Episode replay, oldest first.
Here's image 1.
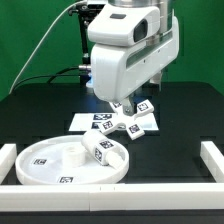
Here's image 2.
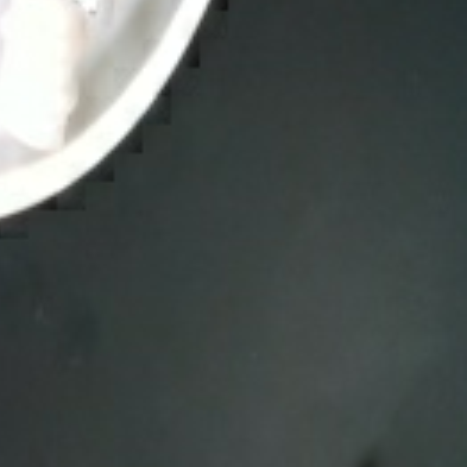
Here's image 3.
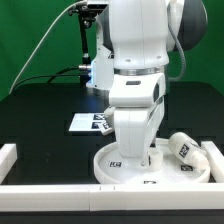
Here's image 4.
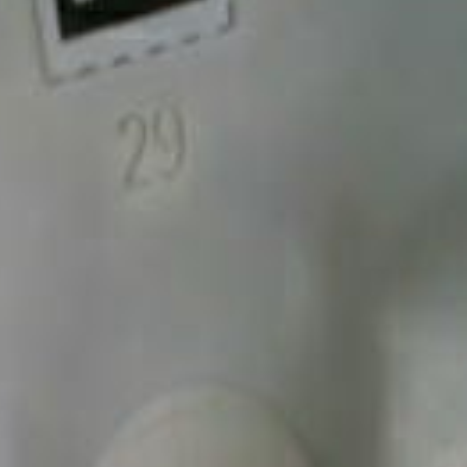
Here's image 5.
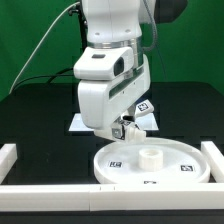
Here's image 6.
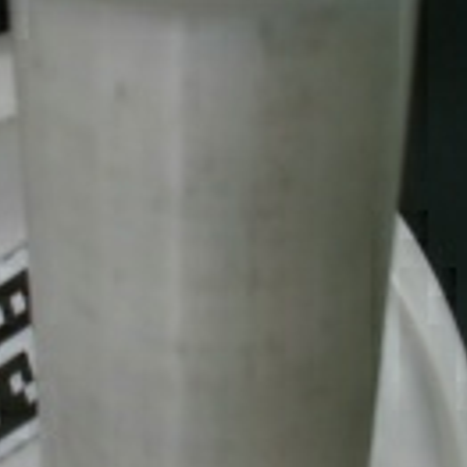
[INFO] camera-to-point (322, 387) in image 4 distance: 92 millimeters.
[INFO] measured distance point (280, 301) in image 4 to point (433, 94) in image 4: 27 millimeters.
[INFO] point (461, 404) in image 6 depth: 136 millimeters.
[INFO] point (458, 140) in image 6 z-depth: 141 millimeters.
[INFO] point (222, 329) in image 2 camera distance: 207 millimeters.
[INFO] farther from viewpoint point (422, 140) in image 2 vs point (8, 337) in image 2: Point (422, 140) in image 2.
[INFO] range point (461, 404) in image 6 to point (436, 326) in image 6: 14 millimeters.
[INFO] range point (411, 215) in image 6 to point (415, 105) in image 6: 15 millimeters.
